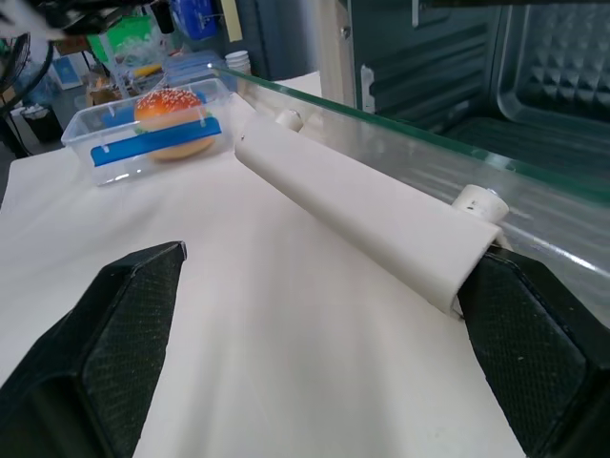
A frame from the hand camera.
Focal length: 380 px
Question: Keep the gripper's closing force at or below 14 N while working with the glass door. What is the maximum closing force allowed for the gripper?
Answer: 14 N

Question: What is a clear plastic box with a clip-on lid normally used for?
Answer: It is normally used for storing food and keeping it fresh.

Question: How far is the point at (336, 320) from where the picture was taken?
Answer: About 9.2 inches.

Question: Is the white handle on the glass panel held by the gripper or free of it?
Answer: Held by the gripper

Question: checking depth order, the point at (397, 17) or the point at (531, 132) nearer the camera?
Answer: The point at (397, 17).

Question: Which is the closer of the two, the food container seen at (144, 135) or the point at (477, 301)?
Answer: The point at (477, 301).

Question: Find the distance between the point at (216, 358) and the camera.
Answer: About 8.9 inches.

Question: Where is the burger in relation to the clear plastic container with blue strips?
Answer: The burger is inside the clear plastic container.

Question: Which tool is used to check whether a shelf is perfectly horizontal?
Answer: A spirit level

